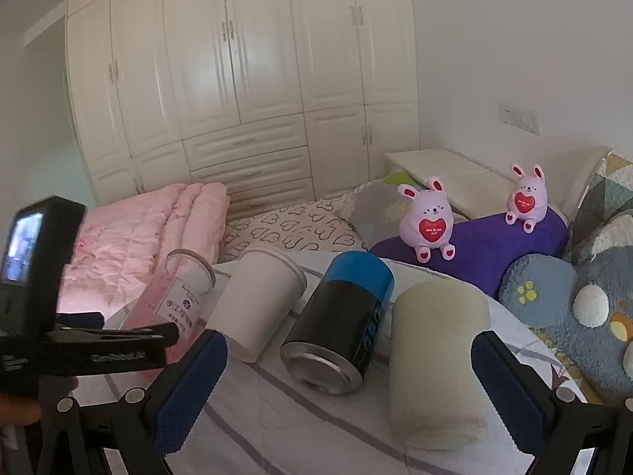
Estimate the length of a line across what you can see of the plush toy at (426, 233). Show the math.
Real size ~ 14.3 cm
Endpoints: (424, 190), (428, 260)
Size in the image = sqrt((428 - 424)**2 + (260 - 190)**2) = 70 px
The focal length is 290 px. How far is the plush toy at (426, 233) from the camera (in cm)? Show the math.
Depth = focal length * real size / size in the image = 290 * 14.3 / 70 = 59.2 cm
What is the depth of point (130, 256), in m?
0.754
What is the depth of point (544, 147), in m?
0.913
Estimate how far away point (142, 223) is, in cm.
92.7
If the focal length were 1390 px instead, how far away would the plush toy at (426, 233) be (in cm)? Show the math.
Depth = focal length * real size / size in the image = 1390 * 14.3 / 70 = 284.0 cm
